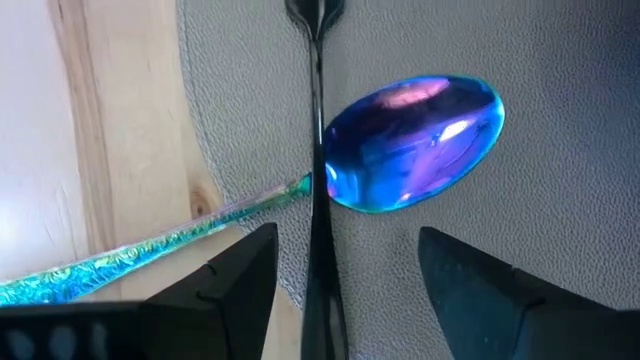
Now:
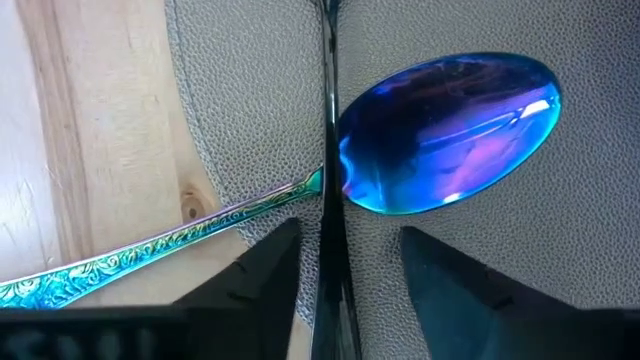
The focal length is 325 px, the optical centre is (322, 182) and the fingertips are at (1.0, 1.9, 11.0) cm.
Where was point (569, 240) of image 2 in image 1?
[528, 233]
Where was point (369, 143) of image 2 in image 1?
[349, 151]
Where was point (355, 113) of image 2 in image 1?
[337, 126]
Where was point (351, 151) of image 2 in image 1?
[334, 158]
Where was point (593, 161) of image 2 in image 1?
[546, 164]
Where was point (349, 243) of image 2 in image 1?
[335, 239]
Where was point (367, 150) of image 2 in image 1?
[348, 157]
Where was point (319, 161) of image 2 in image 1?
[308, 167]
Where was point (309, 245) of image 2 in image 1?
[300, 240]
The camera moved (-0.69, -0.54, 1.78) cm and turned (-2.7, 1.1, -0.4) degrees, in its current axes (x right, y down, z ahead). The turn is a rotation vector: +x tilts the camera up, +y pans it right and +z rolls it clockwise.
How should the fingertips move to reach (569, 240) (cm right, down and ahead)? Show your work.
In image 1: (528, 233)
Lens distortion: small
Corrected for the turn = (528, 233) rotated by (2.7, -1.1, 0.4) degrees = (518, 218)
Disparity in x = 518 - 569 = -51 px
Pixels from centre = 518 - 322 = 196 px
Depth = (focal length · move right - pixels from centre · move ahead) / disparity = (325 · (-0.69) - 196 · 1.78) / (-51) = (-224.25 - 348.88) / (-51) = -573.13 / (-51) = 11.2 cm
Right of the camera = (x - centre x) · depth / focal length = (569 - 322) · 11.2 / 325 = 8.5 cm
Down from the camera = (y - centre y) · depth / focal length = (240 - 182) · 11.2 / 325 = 2.0 cm
From the fingertips = (right, down, depth) - fingertips = (8.5, 2.0, 11.2) - (1.0, 1.9, 11.0) = (7.5, 0.1, 0.2) cm
If I closed now, would that point be between the fingertips? no
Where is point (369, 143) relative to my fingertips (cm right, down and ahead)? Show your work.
In image 1: (349, 151)
Lens distortion: small
Corrected for the turn = (349, 151) rotated by (2.7, -1.1, 0.4) degrees = (343, 136)
Disparity in x = 343 - 369 = -26 px
Pixels from centre = 343 - 322 = 21 px
Depth = (focal length · move right - pixels from centre · move ahead) / disparity = (325 · (-0.69) - 21 · 1.78) / (-26) = (-224.25 - 37.38) / (-26) = -261.63 / (-26) = 10.1 cm
Right of the camera = (x - centre x) · depth / focal length = (369 - 322) · 10.1 / 325 = 1.5 cm
Down from the camera = (y - centre y) · depth / focal length = (143 - 182) · 10.1 / 325 = -1.2 cm
From the fingertips = (right, down, depth) - fingertips = (1.5, -1.2, 10.1) - (1.0, 1.9, 11.0) = (0.5, -3.1, -0.9) cm
If I closed now, would that point be between the fingertips? no
